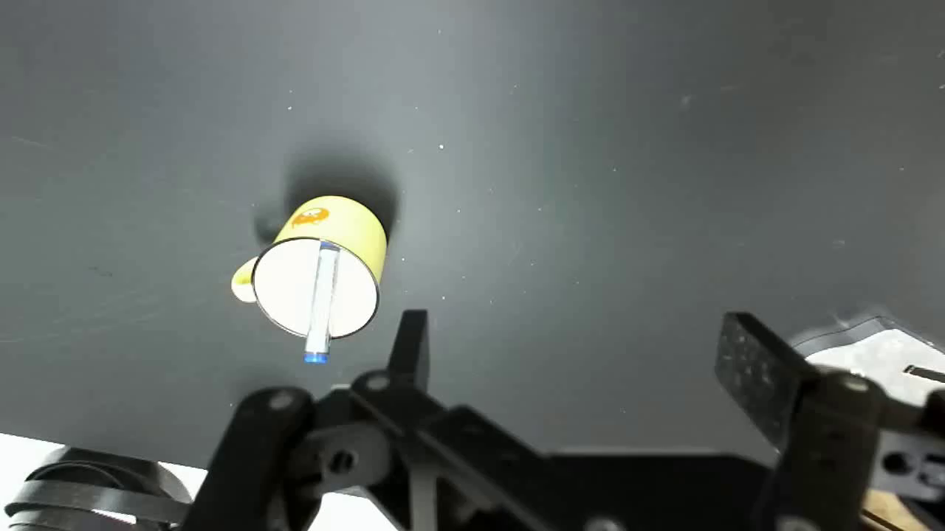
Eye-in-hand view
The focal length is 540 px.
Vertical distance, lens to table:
42cm
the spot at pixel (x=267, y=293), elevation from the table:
9cm
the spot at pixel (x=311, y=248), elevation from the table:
8cm
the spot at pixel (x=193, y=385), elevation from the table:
0cm
